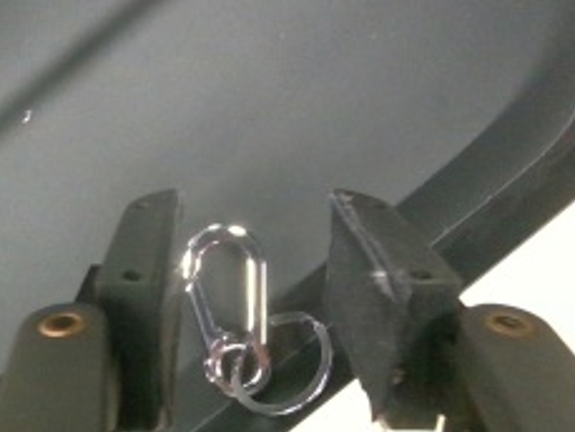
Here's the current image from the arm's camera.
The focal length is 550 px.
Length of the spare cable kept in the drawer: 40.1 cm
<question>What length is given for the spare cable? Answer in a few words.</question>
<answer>40.1 cm</answer>
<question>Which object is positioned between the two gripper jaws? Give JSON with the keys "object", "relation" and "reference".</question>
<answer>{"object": "carabiner clip", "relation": "between", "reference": "gripper jaws"}</answer>
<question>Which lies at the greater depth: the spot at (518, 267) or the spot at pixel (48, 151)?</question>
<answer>the spot at (518, 267)</answer>
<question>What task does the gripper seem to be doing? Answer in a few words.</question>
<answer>Picking up a clip with a ring</answer>
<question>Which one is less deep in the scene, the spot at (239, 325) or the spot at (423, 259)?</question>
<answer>the spot at (423, 259)</answer>
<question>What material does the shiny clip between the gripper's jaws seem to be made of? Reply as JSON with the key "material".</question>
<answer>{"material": "metal"}</answer>
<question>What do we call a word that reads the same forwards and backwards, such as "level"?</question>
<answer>A word that reads the same both ways is called a palindrome.</answer>
